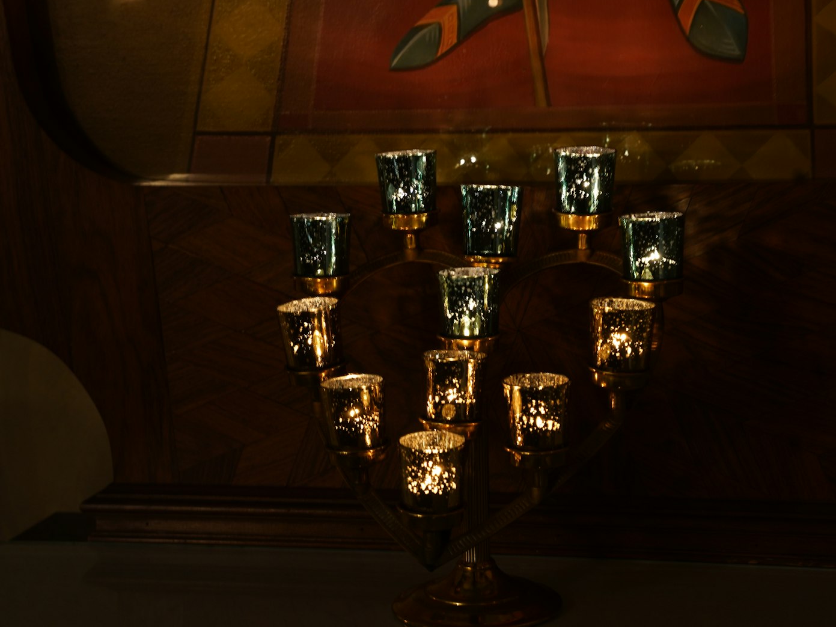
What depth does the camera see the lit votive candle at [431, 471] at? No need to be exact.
1.3 m
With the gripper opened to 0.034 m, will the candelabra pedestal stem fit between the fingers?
yep
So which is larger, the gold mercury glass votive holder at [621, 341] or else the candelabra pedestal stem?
the candelabra pedestal stem
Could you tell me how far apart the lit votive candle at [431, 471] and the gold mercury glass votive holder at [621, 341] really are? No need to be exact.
0.2 m
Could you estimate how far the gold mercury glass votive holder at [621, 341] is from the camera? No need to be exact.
1.4 m
